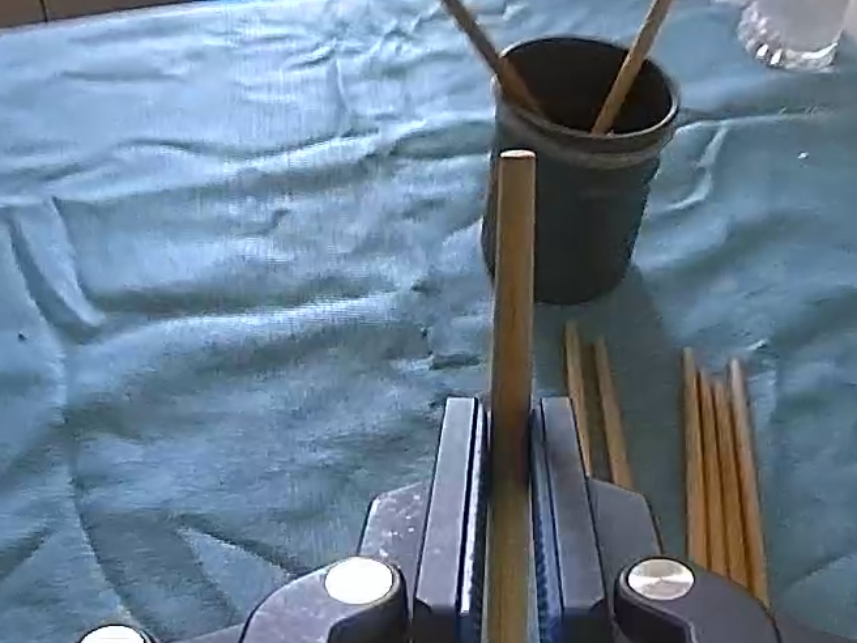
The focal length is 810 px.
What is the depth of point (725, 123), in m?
0.514
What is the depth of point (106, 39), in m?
0.537
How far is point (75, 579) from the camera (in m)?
0.249
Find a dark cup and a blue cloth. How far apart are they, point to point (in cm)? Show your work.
Dark cup: pixel (592, 183), depth ≈ 33.4 cm
Blue cloth: pixel (171, 313), depth ≈ 35.6 cm
Difference across the image ≈ 20.3 cm
Depth difference = 35.6 - 33.4 = 2.2 cm
Straight-line distance = √(difference across the image² + depth difference²) = √(20.3² + 2.2²) = 20.4 cm
